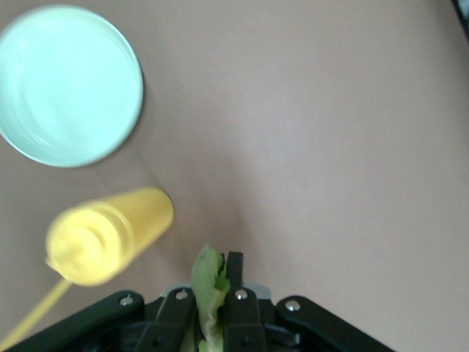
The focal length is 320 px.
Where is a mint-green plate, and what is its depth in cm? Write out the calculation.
Pixel: (63, 77)
Endpoints: (8, 141), (118, 31)
Size in the image = sqrt((118 - 8)**2 + (141 - 31)**2) = 156 px
Physical size ~ 19.7 cm
Distance from the camera = focal length * physical size / size in the image = 320 * 19.7 / 156 = 40.4 cm
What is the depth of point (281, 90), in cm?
41.2
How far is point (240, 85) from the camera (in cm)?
41.2
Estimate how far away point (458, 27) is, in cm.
40.8
